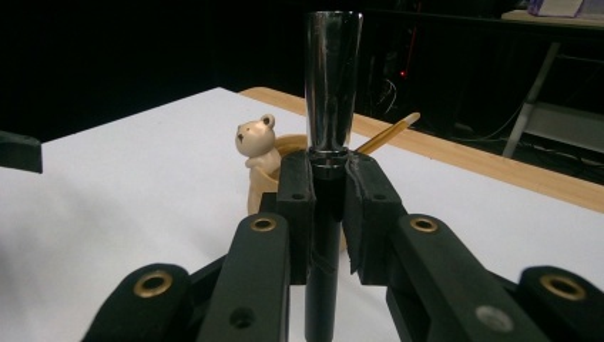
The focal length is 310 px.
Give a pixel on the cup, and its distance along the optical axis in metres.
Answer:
[267, 180], 0.197 metres

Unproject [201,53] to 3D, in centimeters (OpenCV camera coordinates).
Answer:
(-38.3, -45.9, 119.2)

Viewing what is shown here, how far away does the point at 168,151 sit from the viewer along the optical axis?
1.243ft

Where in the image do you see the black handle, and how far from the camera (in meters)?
[324,235], 0.098 meters

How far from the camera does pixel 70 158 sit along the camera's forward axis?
366 millimetres

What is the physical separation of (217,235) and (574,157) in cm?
202.6

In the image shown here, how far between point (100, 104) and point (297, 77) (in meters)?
0.781

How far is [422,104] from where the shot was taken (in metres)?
1.663

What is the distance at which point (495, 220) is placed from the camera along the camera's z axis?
0.272m

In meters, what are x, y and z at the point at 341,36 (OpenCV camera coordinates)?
(0.011, -0.038, 0.086)

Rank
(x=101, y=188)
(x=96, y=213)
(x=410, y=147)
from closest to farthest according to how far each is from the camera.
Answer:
(x=96, y=213) → (x=101, y=188) → (x=410, y=147)

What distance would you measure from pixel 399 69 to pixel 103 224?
182.8cm

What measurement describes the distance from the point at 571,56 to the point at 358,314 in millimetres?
1485

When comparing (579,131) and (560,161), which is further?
(560,161)

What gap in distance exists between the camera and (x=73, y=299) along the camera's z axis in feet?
0.690

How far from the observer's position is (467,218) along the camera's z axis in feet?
0.897

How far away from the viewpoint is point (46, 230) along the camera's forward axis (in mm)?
266

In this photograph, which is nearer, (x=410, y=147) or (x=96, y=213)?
(x=96, y=213)

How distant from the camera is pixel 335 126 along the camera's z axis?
9.1cm
